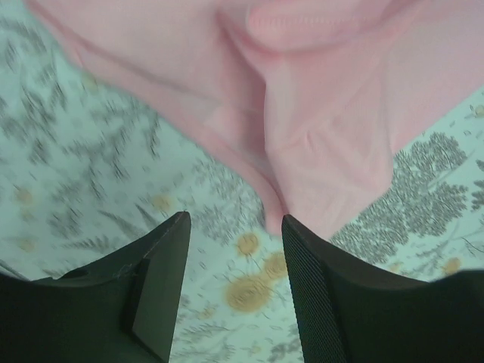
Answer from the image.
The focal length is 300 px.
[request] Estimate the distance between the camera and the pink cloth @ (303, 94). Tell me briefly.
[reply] It's 21.0 centimetres away.
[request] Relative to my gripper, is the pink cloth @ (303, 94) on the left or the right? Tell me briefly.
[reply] The pink cloth @ (303, 94)? right.
